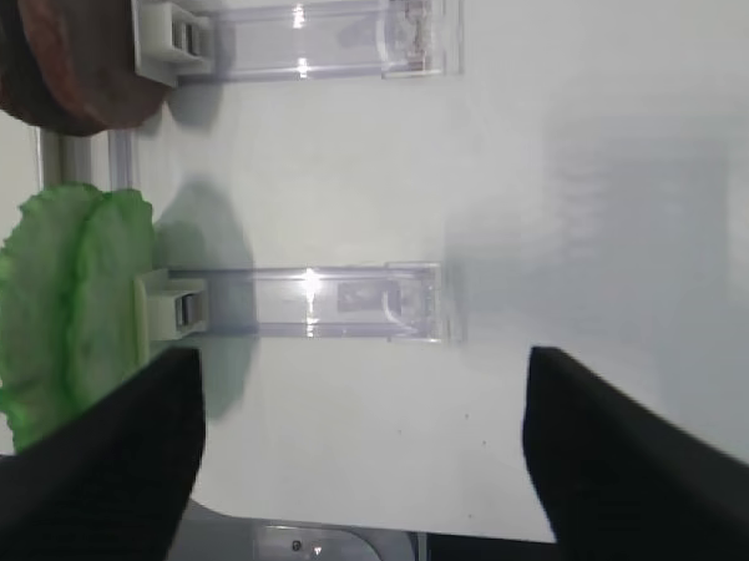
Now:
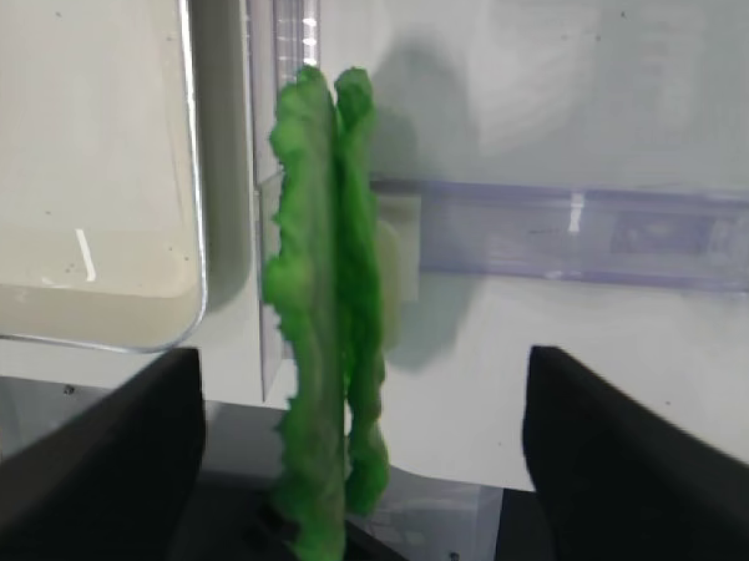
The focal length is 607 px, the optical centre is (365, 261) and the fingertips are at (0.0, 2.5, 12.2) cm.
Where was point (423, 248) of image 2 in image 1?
[212, 317]
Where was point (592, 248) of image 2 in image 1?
[325, 310]
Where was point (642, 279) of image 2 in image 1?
[361, 331]
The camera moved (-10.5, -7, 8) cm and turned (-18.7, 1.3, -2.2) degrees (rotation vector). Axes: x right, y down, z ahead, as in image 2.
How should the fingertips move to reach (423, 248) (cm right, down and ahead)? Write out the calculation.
Match in image 1: (212, 317)
Lens distortion: small
Corrected for the turn = (212, 317) rotated by (18.7, -1.3, 2.2) degrees = (195, 109)
Shift in x = 195 - 423 = -228 px
Pixels from centre = 195 - 365 = -170 px
Depth = (focal length * move right - pixels from centre * move ahead) / shift = (607 * (-10.5) - (-170) * 8) / (-228) = (-6373.5 - (-1360)) / (-228) = -5013.5 / (-228) = 22.0 cm
Right of the camera = (x - centre x) * depth / focal length = (423 - 365) * 22.0 / 607 = 2.1 cm
Down from the camera = (y - centre y) * depth / focal length = (248 - 261) * 22.0 / 607 = -0.5 cm
Offset = (right, down, depth) - fingertips = (2.1, -0.5, 22.0) - (0.0, 2.5, 12.2) = (2.1, -3.0, 9.8) cm
Between the fingers? no
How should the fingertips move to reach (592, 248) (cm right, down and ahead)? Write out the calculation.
Match in image 1: (325, 310)
Lens distortion: small
Corrected for the turn = (325, 310) rotated by (18.7, -1.3, 2.2) degrees = (312, 107)
Shift in x = 312 - 592 = -280 px
Pixels from centre = 312 - 365 = -53 px
Depth = (focal length * move right - pixels from centre * move ahead) / shift = (607 * (-10.5) - (-53) * 8) / (-280) = (-6373.5 - (-424)) / (-280) = -5949.5 / (-280) = 21.2 cm
Right of the camera = (x - centre x) * depth / focal length = (592 - 365) * 21.2 / 607 = 7.9 cm
Down from the camera = (y - centre y) * depth / focal length = (248 - 261) * 21.2 / 607 = -0.5 cm
Offset = (right, down, depth) - fingertips = (7.9, -0.5, 21.2) - (0.0, 2.5, 12.2) = (7.9, -3.0, 9.0) cm
Between the fingers? no
